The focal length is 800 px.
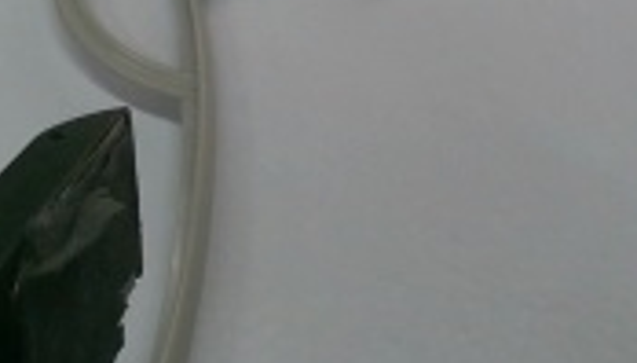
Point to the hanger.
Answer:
(181, 45)

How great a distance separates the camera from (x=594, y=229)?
0.22 m

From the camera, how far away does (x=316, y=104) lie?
0.812ft

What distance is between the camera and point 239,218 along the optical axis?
0.23 m

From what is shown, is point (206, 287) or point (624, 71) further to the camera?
point (624, 71)

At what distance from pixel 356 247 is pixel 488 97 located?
0.211 ft

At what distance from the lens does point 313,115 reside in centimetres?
24.5

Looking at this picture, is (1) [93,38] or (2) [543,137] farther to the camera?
(1) [93,38]

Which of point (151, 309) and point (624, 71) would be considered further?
point (624, 71)

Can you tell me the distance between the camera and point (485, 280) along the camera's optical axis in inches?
8.53

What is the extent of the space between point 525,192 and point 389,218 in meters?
0.04

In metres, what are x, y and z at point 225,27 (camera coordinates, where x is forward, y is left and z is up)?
(0.265, 0.031, 0.052)

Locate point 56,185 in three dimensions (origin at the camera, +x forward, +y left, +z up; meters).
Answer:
(0.081, 0.026, 0.000)

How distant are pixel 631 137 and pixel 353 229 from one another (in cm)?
8.8

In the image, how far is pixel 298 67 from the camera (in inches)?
10.02

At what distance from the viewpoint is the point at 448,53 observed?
0.832 ft

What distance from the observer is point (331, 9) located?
26.6 centimetres

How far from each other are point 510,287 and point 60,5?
6.93 inches
